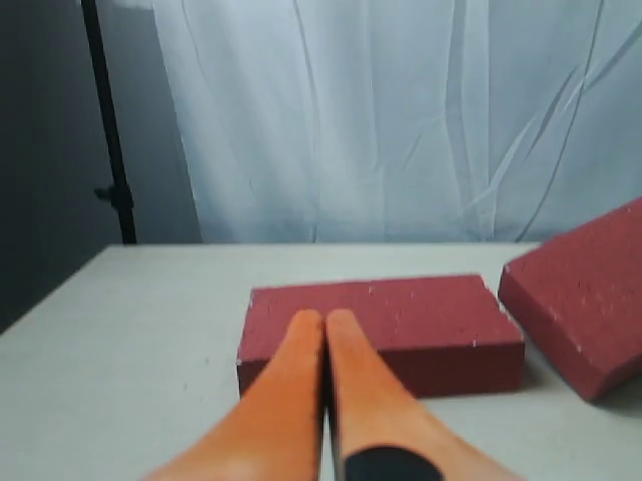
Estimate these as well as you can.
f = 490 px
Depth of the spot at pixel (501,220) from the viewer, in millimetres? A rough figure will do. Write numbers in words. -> Seven hundred nineteen millimetres.
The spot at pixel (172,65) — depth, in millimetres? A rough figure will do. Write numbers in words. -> Six hundred ninety-six millimetres.
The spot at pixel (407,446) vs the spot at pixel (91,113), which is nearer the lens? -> The spot at pixel (407,446).
